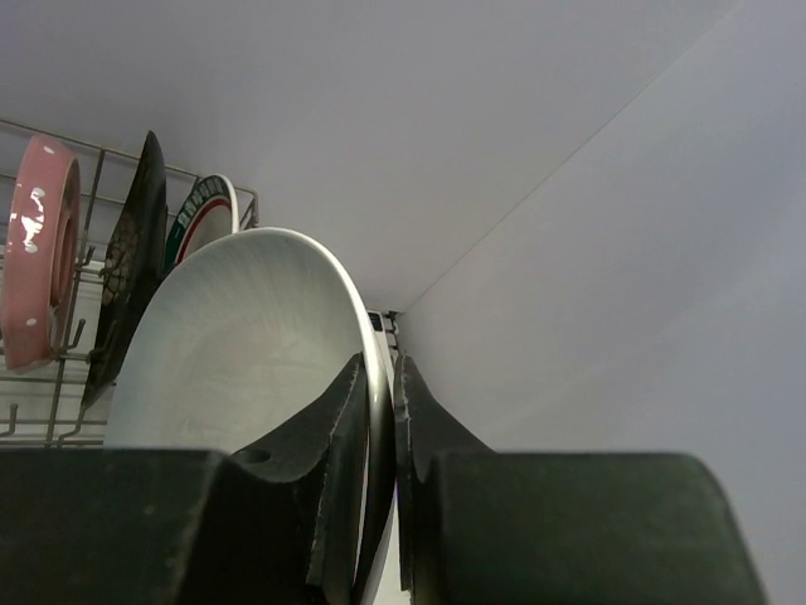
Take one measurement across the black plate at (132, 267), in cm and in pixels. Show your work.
True span ~ 20.9 cm
Edge pixels: (108, 384), (159, 145)
Span in the image = sqrt((159 - 108)**2 + (384 - 145)**2) = 244 px
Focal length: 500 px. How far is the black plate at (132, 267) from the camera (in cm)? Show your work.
Depth = focal length * true span / span in the image = 500 * 20.9 / 244 = 42.8 cm
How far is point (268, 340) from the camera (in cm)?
22.9
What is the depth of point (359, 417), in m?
0.109
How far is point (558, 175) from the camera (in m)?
0.606
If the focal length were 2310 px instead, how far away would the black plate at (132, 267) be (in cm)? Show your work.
Depth = focal length * true span / span in the image = 2310 * 20.9 / 244 = 197.9 cm
